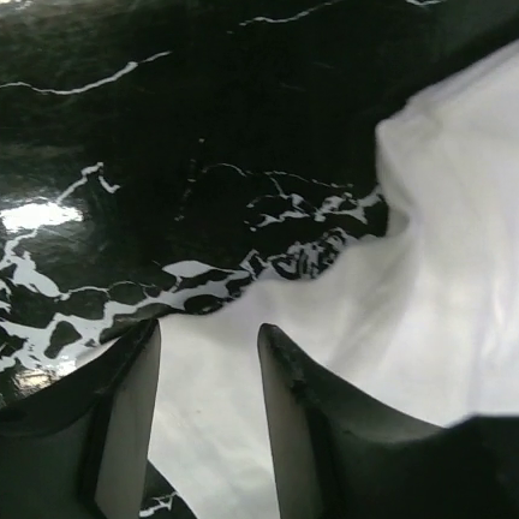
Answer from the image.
Input: Lateral offset, tool tip to the white cloth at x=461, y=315? Roughly is fine.
Output: Estimate: 104 mm to the right.
Input: Looking down the gripper's axis, how far ahead of the tips is the white cloth? Roughly is fine.
Output: 32 mm ahead.
